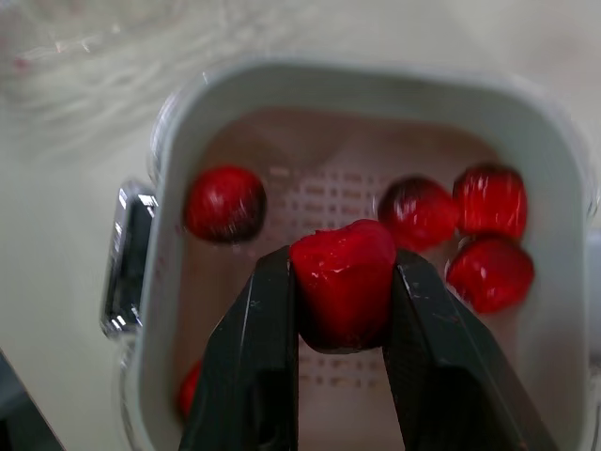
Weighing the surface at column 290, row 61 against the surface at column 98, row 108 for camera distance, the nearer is the surface at column 290, row 61.
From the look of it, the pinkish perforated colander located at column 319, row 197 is 15.6 centimeters from the camera.
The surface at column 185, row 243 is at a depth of 13.7 centimeters.
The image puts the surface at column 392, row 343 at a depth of 7.4 centimeters.
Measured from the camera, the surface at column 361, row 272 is 7.3 centimeters away.
